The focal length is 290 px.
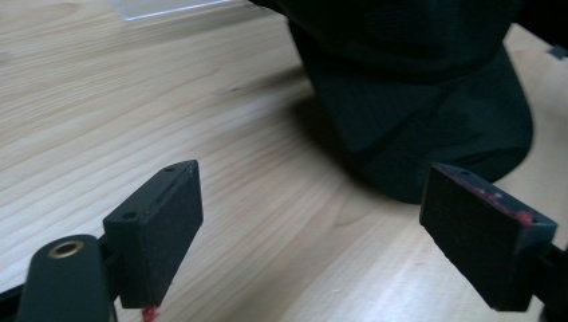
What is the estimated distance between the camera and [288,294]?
134 mm

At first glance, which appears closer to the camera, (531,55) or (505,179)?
(505,179)

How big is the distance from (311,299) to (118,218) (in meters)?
0.10

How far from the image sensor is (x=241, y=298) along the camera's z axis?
12.8 centimetres

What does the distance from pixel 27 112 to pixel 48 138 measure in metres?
0.02

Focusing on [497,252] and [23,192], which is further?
[23,192]

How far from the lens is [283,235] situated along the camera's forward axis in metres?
0.15

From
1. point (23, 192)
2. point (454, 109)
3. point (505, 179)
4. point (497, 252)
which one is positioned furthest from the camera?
point (505, 179)

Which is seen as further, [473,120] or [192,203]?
[473,120]

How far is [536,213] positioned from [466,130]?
118 mm

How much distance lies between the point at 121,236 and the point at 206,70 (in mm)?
157

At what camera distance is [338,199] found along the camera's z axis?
170 mm

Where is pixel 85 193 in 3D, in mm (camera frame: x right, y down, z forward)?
(-92, 16, 134)

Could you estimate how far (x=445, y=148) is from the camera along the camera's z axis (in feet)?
0.54

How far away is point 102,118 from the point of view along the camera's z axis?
0.16m

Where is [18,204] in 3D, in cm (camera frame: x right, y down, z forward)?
(-11.4, 1.9, 12.4)

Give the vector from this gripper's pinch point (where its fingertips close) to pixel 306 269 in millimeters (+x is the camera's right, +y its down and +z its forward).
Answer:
(1, 47, 31)

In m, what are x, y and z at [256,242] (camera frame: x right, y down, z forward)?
(-0.013, 0.040, 0.143)

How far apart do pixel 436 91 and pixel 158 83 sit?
0.533 feet

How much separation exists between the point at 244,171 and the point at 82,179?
0.08 metres

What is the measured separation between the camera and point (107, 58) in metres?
0.18

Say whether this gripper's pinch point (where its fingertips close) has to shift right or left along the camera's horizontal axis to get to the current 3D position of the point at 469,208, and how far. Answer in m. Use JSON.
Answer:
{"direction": "right", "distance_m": 0.036}

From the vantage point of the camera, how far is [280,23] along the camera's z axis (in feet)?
0.83

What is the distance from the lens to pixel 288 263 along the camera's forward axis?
5.60 inches

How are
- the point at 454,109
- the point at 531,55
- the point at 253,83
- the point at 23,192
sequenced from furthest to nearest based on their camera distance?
the point at 531,55 → the point at 253,83 → the point at 454,109 → the point at 23,192

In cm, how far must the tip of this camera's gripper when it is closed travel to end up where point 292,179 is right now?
5.6

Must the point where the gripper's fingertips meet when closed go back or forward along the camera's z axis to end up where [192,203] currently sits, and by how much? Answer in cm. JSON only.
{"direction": "back", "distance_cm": 3.0}
